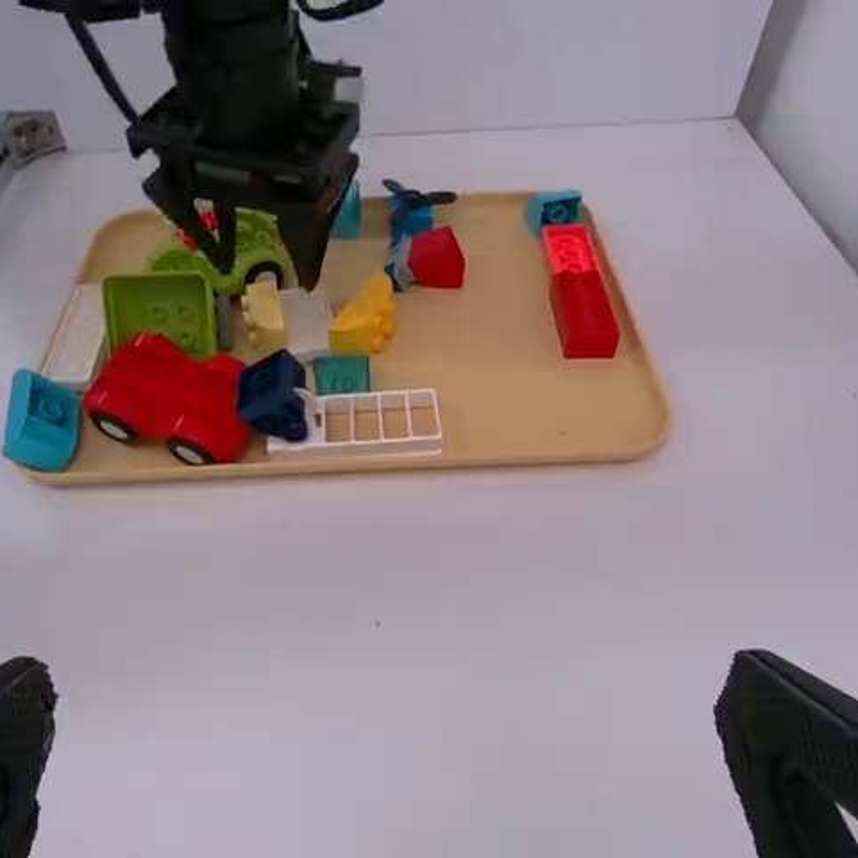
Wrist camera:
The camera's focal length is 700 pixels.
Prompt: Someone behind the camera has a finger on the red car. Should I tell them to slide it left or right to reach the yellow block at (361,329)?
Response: Right.

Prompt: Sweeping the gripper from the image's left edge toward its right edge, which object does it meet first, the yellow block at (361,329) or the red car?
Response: The red car.

